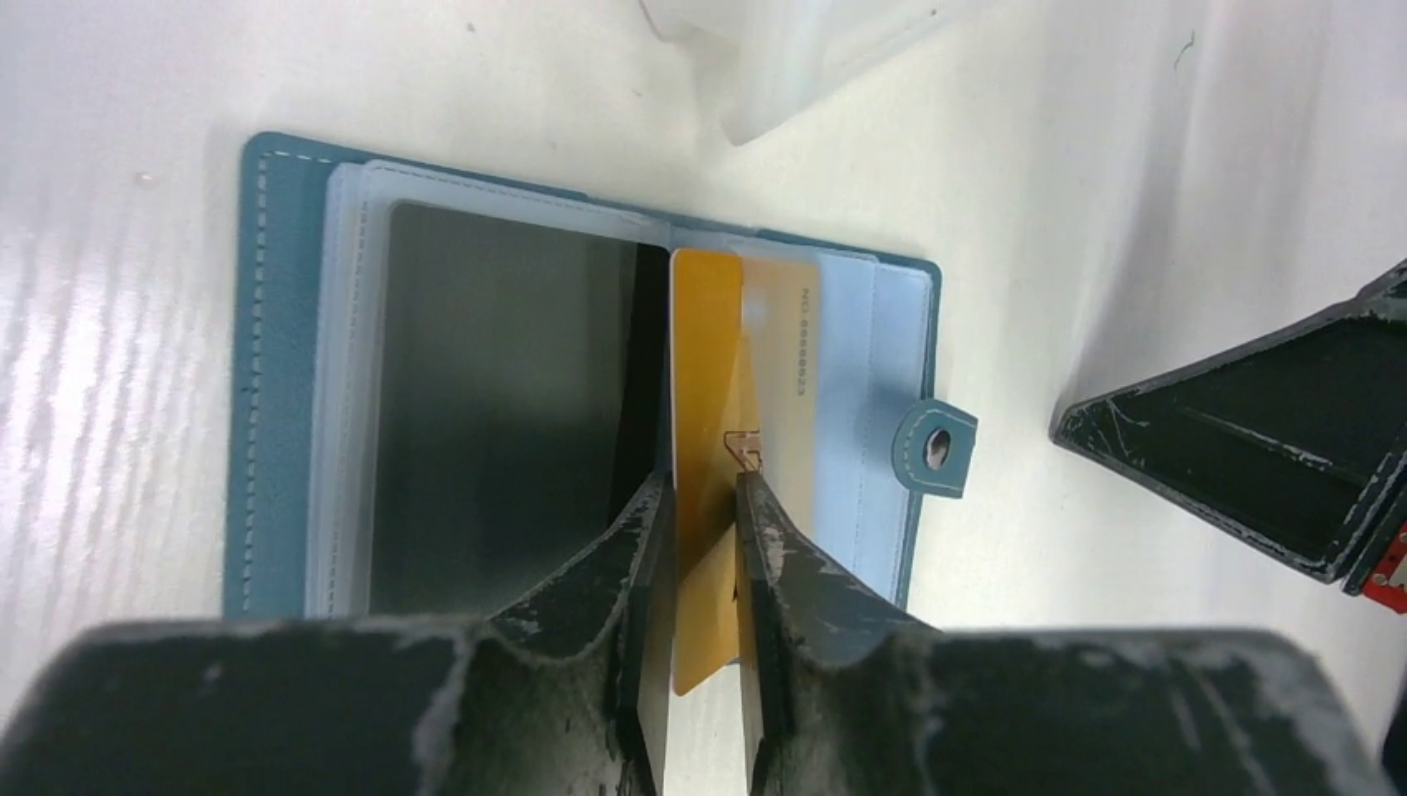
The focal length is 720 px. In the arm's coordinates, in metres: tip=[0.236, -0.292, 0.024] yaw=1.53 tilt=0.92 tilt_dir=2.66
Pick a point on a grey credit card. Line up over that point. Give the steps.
Grey credit card: pixel (520, 299)
Going straight down, the gripper lands at: (705, 489)
Gap right in the picture ≈ -0.034 m
Gap up in the picture ≈ 0.040 m
Picture right, in the arm's axes = (cos(yaw), sin(yaw)) = (cos(1.53), sin(1.53)) = (0.041, 0.999)
Picture up, in the arm's axes = (-sin(yaw), cos(yaw)) = (-0.999, 0.041)
Move = gap right × picture right + gap up × picture up = -0.034 × (0.041, 0.999) + 0.040 × (-0.999, 0.041) = (-0.041, -0.032) m
Goal = tip + move = (0.236, -0.292) + (-0.041, -0.032) = (0.195, -0.324) m
Distance to move = √((-0.041)² + (-0.032)²) = 0.052 m
Lined up already (within 0.02 m)? 0.052 ≥ 0.02, so no
